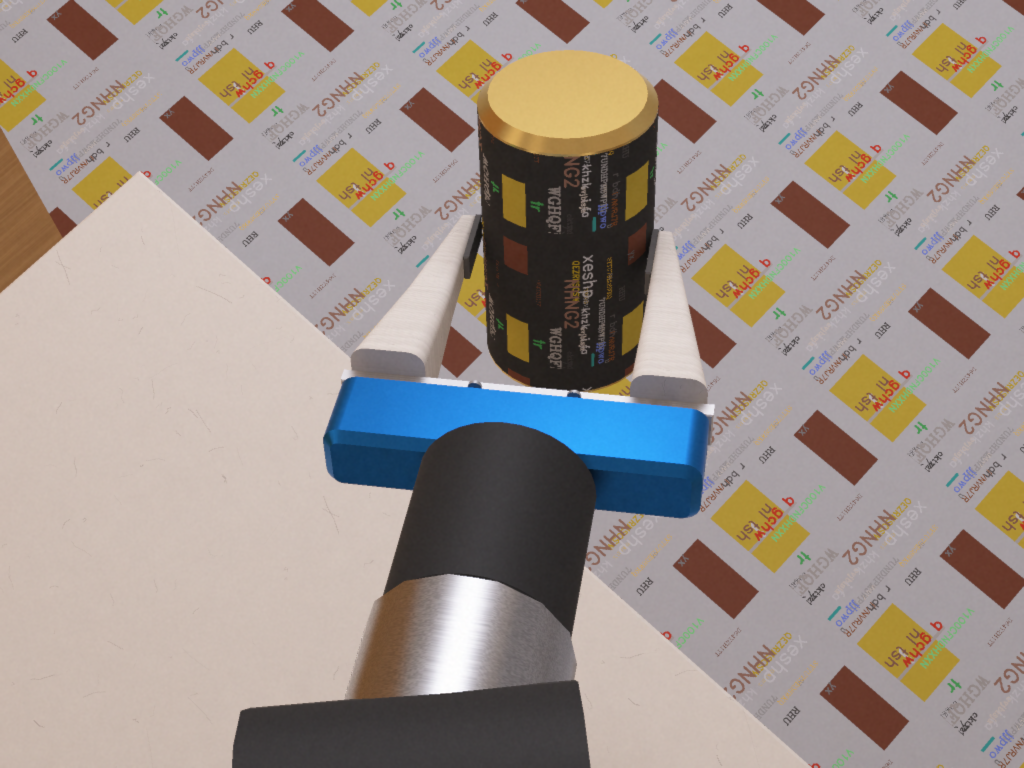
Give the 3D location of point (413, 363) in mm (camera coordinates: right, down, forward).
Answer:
(-34, -7, 596)

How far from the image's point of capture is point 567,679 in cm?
50.3

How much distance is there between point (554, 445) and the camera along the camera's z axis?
0.548 metres

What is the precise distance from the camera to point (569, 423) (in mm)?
572

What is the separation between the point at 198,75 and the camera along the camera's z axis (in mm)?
1849

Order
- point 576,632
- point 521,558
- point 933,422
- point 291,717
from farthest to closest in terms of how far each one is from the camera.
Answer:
1. point 933,422
2. point 576,632
3. point 521,558
4. point 291,717

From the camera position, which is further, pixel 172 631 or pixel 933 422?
pixel 933 422

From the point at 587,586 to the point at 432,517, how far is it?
0.385m

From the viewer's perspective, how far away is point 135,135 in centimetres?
182.3

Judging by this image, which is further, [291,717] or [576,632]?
[576,632]

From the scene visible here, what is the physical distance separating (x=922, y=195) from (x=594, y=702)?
3.439ft

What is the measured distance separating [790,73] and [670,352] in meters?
1.311

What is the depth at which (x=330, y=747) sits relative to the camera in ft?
1.460

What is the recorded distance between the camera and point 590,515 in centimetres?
55.3

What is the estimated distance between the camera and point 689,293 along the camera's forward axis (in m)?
1.749

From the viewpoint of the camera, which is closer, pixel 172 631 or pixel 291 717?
pixel 291 717

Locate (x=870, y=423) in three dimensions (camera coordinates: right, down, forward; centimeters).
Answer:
(35.0, 3.9, 169.6)

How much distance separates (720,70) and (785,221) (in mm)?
188

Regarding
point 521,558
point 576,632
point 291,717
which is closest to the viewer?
point 291,717

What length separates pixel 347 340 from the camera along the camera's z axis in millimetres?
1734

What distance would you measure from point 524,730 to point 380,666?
0.054 meters

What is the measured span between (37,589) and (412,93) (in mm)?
1033

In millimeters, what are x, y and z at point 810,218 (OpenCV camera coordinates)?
(305, -169, 1779)
